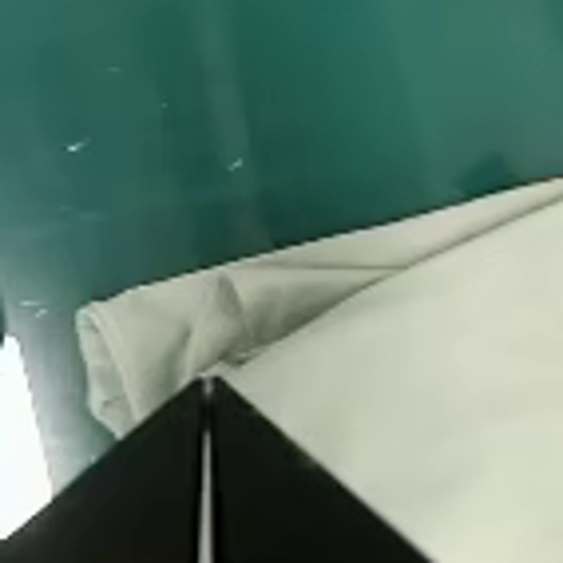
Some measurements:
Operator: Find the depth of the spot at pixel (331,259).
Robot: 45.0cm
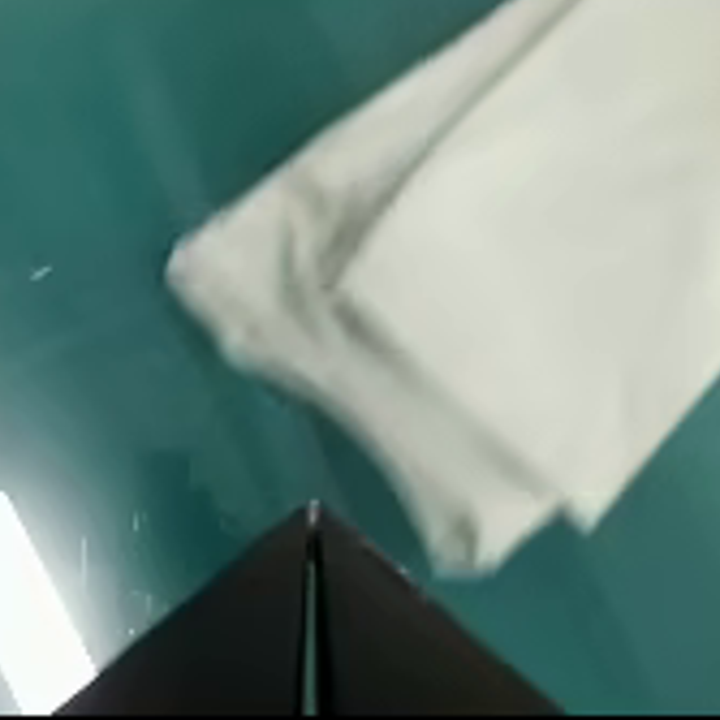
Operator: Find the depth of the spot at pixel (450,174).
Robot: 41.4cm
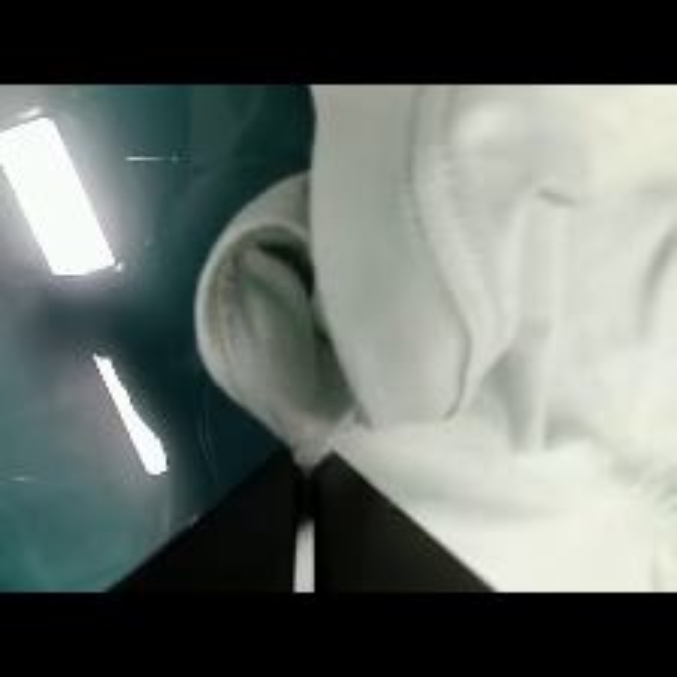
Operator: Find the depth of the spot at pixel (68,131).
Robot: 18.3cm
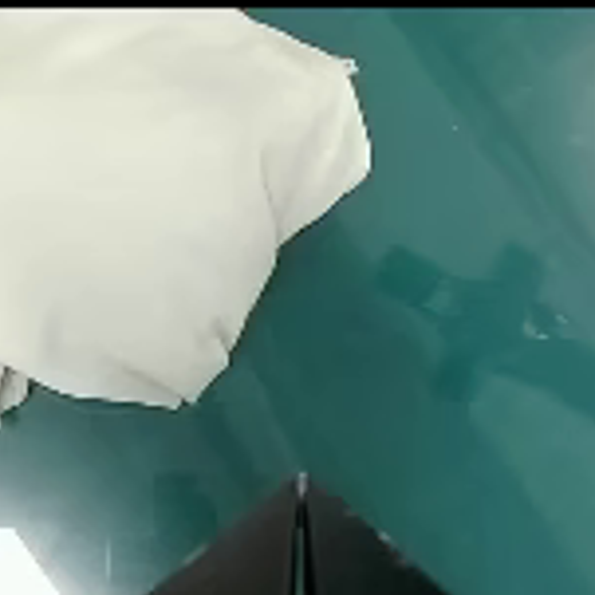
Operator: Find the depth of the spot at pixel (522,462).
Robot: 46.6cm
